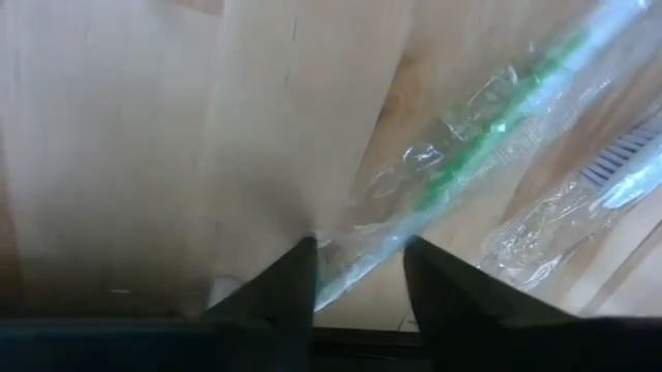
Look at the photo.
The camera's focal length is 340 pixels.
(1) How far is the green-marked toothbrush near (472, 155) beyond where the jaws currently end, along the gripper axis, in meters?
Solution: 0.009 meters
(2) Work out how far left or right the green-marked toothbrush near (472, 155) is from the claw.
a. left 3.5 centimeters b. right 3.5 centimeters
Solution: b.
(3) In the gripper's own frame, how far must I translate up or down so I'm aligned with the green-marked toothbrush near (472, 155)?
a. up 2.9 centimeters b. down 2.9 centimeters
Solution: a.
